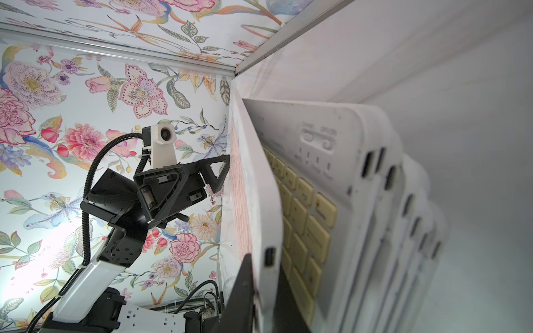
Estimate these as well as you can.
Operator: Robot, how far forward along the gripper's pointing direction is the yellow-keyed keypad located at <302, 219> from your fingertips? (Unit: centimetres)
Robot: ~1.1 centimetres
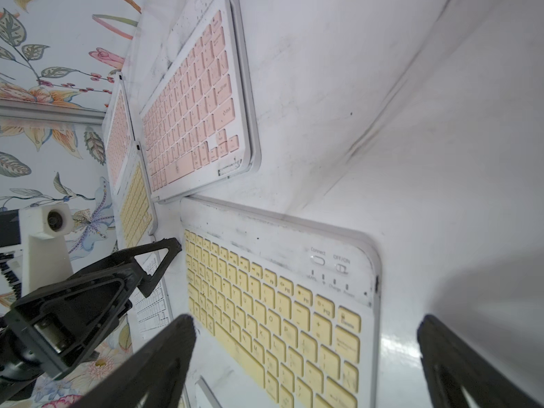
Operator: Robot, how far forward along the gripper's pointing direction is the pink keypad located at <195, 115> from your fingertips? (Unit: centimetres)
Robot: ~16.0 centimetres
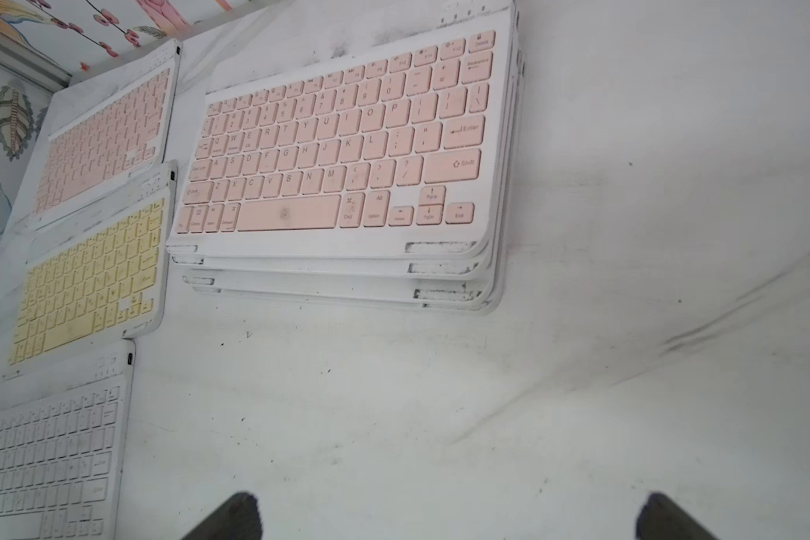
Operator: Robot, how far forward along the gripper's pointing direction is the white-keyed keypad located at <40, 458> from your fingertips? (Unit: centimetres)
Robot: ~17.9 centimetres
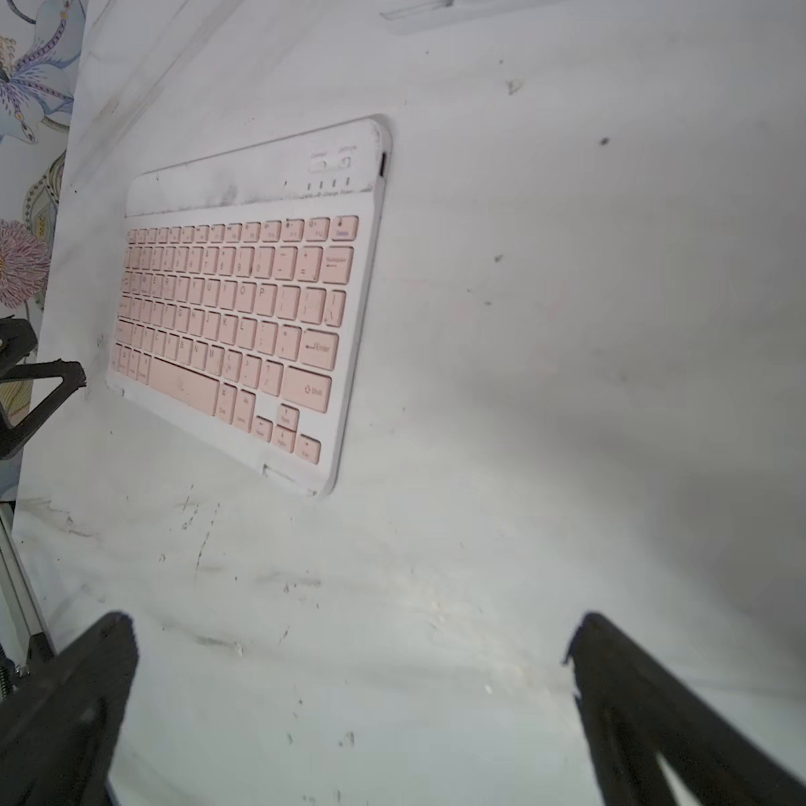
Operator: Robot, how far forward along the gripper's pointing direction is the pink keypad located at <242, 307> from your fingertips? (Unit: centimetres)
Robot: ~16.9 centimetres
